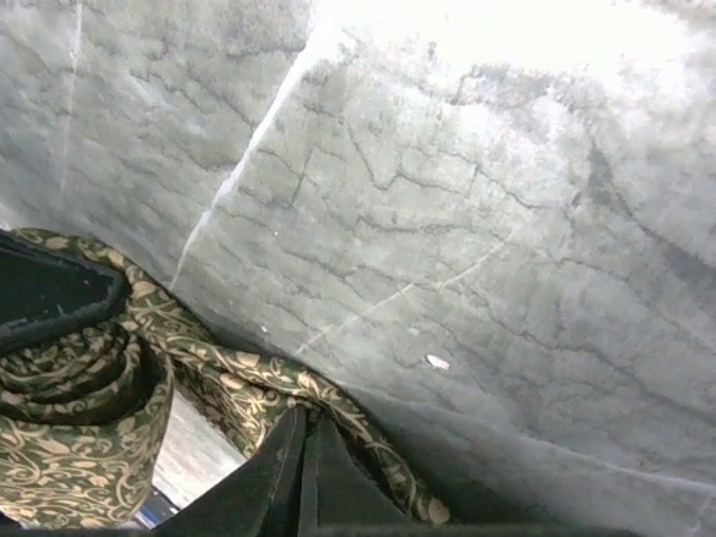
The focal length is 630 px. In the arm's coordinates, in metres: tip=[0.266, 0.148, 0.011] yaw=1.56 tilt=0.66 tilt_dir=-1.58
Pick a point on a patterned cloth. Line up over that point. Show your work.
Patterned cloth: pixel (48, 415)
Where the gripper would land: (322, 408)
Offset right in the picture ~ -0.050 m
Offset up in the picture ~ 0.000 m
Picture right, in the arm's axes = (cos(yaw), sin(yaw)) = (cos(1.56), sin(1.56)) = (0.011, 1.000)
Picture up, in the arm's axes = (-sin(yaw), cos(yaw)) = (-1.000, 0.011)
Move = offset right * picture right + offset up * picture up = -0.050 * (0.011, 1.000) + 0.000 * (-1.000, 0.011) = (-0.001, -0.050) m
New position = tip + move = (0.266, 0.148) + (-0.001, -0.050) = (0.265, 0.098) m
Distance to move = sqrt((-0.001)**2 + (-0.050)**2) = 0.050 m
Lined up to begin with (within 0.02 m)? 0.050 >= 0.02, so no
